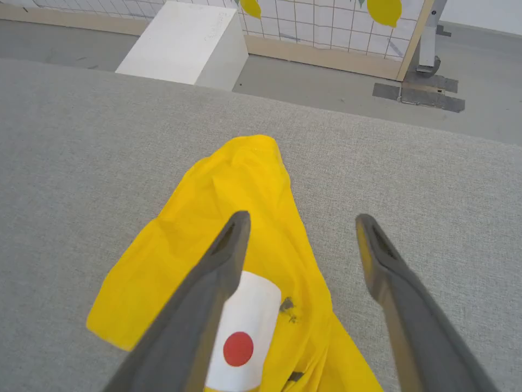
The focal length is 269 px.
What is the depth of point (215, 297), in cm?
7.5
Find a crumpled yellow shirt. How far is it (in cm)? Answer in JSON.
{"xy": [217, 191], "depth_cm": 22.2}
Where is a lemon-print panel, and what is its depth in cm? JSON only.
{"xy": [326, 21], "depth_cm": 66.4}
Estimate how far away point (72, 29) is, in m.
0.93
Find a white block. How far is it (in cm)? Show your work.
Pixel: (184, 43)
Endpoints: (141, 35), (247, 52)
Apparent span = √((247 − 141)² + (52 − 35)²) = 107 px
True span ≈ 28.5 cm
Distance from the camera = focal length × true span ÷ apparent span = 269 × 28.5 ÷ 107 = 71.6 cm
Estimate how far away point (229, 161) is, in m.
0.24
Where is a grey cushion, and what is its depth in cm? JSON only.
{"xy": [54, 164], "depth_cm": 28.1}
